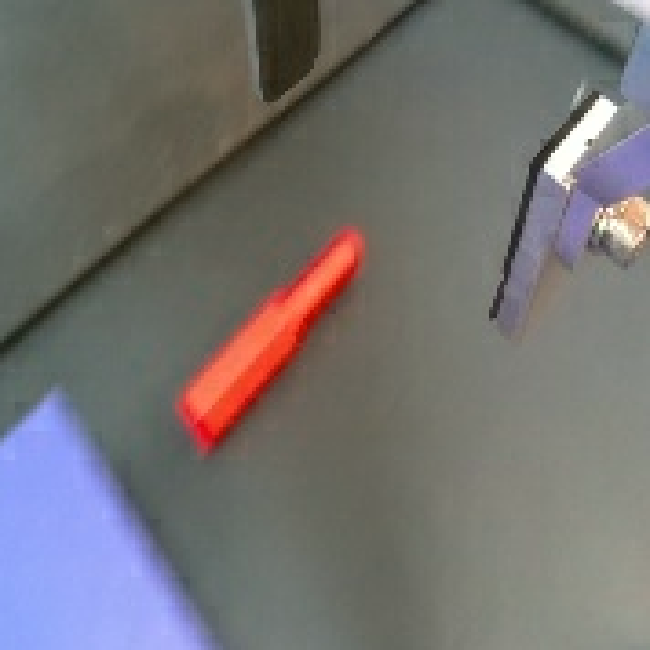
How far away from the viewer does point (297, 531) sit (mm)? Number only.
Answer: 237
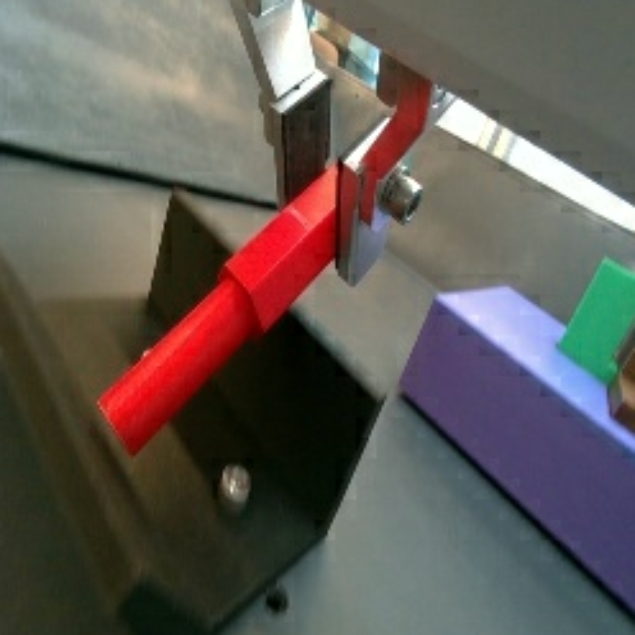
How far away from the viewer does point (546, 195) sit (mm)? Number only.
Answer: 478
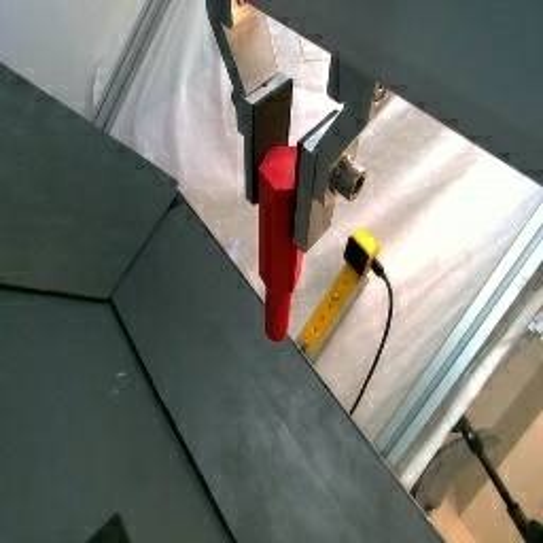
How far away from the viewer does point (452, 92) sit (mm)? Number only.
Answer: 61
